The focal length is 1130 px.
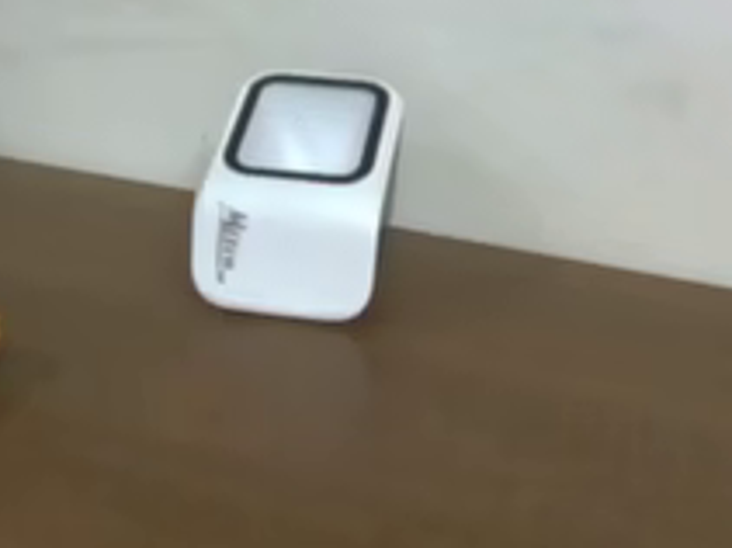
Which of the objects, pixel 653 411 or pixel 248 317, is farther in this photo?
pixel 248 317

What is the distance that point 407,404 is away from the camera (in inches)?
19.24

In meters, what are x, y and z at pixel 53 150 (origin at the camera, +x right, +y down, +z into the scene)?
(-0.205, -0.080, 0.734)

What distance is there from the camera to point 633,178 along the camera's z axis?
61.5 centimetres

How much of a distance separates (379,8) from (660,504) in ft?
1.05

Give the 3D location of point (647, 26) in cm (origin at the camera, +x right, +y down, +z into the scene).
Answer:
(14.0, -12.4, 58.4)

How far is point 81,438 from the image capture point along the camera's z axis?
446mm

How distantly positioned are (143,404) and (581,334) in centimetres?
21.9

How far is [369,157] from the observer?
558 mm

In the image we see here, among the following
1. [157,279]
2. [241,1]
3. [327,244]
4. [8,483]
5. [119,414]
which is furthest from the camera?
[241,1]

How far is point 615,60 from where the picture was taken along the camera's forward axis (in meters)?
0.60

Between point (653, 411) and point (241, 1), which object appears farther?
point (241, 1)

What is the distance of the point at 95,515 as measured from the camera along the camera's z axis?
401 mm

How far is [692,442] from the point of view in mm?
473

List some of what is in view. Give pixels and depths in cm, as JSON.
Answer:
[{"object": "scanner", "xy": [307, 195], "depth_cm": 53.5}]

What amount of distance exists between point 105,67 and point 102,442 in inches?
12.77

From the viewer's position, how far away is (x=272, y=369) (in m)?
0.51

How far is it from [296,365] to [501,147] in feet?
0.64
